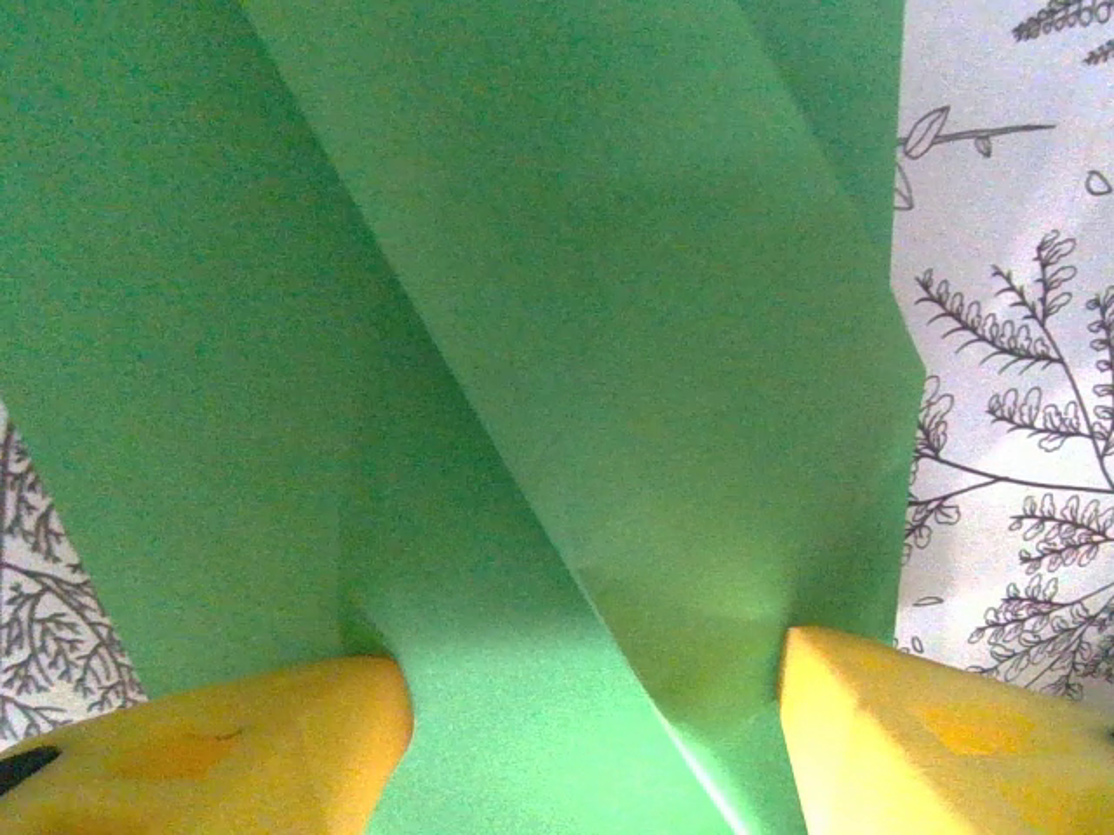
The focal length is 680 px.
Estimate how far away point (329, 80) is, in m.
0.06
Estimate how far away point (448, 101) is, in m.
0.07
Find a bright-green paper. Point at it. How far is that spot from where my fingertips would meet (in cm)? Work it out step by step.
Where the fingertips would meet: pixel (576, 666), depth ≈ 9.4 cm
Bright-green paper: pixel (624, 200), depth ≈ 7.2 cm
Forward = object depth − fingertip depth = 7.2 − 9.4 = -2.2 cm
Right of the fingertips ≈ 0.5 cm
Down from the fingertips ≈ -5.7 cm
Straight-line distance = √(forward² + right² + down²) = √((-2.2)² + 0.5² + (-5.7)²) = 6.1 cm
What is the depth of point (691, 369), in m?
0.08
